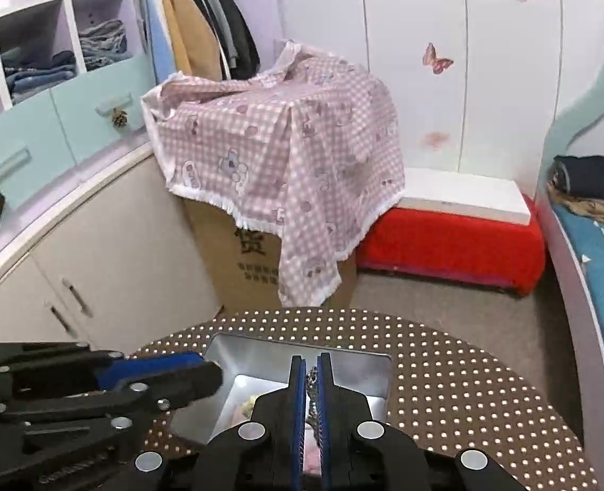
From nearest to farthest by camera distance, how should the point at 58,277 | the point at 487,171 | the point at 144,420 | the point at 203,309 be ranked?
the point at 144,420 → the point at 58,277 → the point at 203,309 → the point at 487,171

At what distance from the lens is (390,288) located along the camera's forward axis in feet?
4.38

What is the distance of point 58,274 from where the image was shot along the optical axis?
61.7 cm

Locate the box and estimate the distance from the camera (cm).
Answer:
(368,360), 22.3 cm

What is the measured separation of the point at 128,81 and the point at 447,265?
4.305 feet

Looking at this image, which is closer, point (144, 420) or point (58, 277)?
point (144, 420)

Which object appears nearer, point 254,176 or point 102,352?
point 102,352

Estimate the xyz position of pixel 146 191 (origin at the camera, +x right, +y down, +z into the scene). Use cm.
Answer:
(-44.6, -16.7, 86.4)

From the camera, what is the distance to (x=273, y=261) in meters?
1.00

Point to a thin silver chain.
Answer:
(313, 403)

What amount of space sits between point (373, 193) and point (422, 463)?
1.12 metres

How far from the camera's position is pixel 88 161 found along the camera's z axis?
0.77m

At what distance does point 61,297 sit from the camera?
0.62m

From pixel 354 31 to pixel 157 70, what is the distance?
2.554ft

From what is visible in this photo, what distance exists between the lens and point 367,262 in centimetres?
133.8

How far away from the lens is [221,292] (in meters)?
1.21

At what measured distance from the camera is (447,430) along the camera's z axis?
8.54 inches

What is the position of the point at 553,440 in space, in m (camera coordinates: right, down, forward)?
(0.217, 0.156, 0.179)

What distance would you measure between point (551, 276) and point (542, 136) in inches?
25.52
